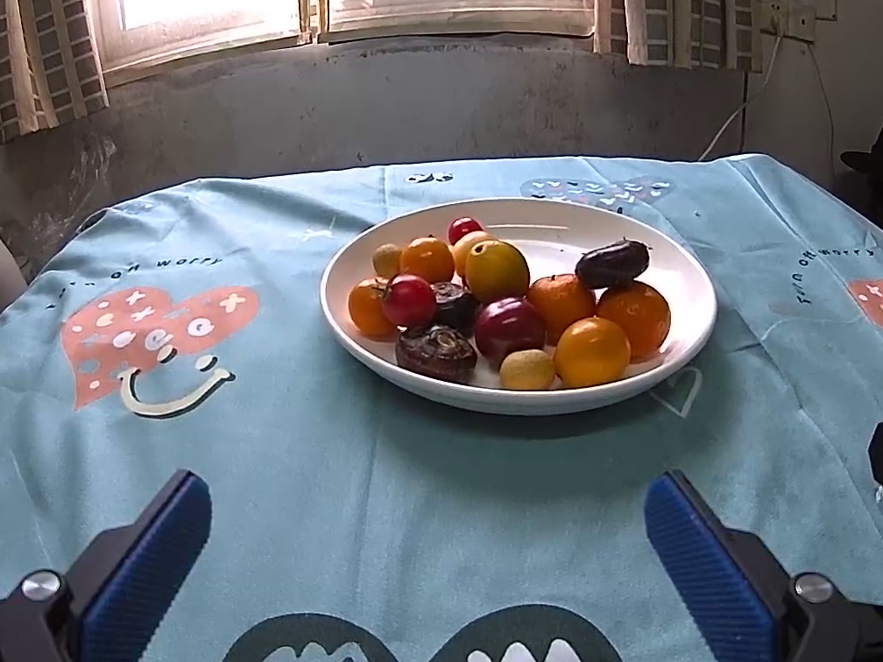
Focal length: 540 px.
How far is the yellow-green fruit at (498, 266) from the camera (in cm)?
32.2
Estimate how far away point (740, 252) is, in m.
0.39
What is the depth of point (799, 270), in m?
0.37
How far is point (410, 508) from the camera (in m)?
0.23
